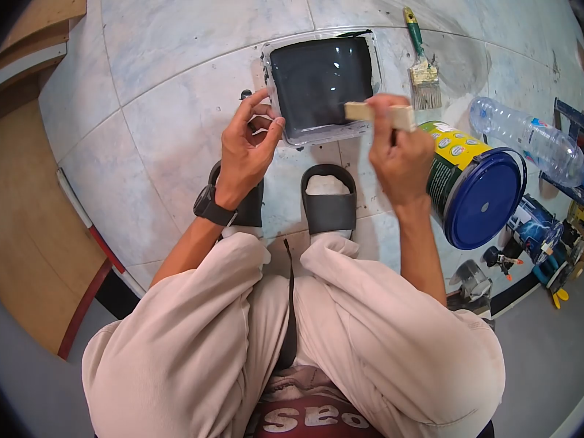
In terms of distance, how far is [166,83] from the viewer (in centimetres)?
30.4

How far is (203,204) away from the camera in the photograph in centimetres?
28.9

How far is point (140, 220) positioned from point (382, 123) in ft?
1.80

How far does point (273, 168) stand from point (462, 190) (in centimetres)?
32.3

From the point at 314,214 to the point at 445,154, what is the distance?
0.26m

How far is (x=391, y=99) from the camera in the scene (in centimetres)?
18.3

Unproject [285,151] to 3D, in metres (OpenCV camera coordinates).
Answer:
(-0.013, -0.124, 0.401)

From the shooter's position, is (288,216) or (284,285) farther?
(288,216)

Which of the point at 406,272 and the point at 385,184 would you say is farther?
the point at 406,272

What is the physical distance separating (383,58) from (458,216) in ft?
0.96

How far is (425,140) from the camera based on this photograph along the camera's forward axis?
0.18m

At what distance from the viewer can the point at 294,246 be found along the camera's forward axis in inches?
21.04

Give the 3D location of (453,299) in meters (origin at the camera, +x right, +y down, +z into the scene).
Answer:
(0.666, 0.340, 0.717)

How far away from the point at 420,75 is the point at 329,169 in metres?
0.26

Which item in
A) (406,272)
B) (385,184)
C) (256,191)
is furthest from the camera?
(256,191)

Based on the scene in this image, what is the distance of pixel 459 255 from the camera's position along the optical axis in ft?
1.98

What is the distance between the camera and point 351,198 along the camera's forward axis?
16.51 inches

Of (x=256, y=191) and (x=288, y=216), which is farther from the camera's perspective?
(x=288, y=216)

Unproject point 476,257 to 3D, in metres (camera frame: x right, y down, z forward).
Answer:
(0.680, 0.145, 0.623)

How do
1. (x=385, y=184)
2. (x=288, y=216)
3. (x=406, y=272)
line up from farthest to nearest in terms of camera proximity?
1. (x=288, y=216)
2. (x=406, y=272)
3. (x=385, y=184)

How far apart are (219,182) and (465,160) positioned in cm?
35.5

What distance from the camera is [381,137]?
0.21 meters

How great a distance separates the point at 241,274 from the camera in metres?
0.28
